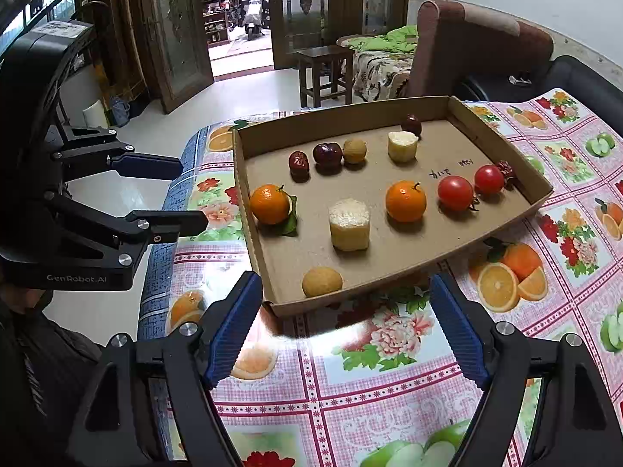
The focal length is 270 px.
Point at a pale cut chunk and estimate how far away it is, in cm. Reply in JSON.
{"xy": [349, 225], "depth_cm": 19.1}
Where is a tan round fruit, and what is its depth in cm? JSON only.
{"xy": [323, 281], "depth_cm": 17.3}
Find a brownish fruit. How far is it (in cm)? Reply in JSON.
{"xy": [354, 150], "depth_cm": 26.9}
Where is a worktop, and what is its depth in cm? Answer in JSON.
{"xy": [381, 391], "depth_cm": 14.2}
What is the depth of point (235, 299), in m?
0.090
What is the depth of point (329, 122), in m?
0.308
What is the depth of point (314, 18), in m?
2.481
